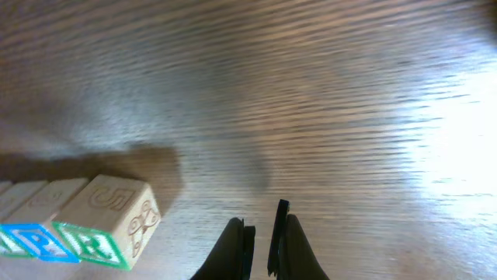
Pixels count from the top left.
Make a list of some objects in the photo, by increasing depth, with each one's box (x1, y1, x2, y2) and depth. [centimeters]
1. wooden alphabet block: [53, 175, 161, 270], 10.8 cm
2. wooden alphabet block: [2, 178, 89, 263], 11.5 cm

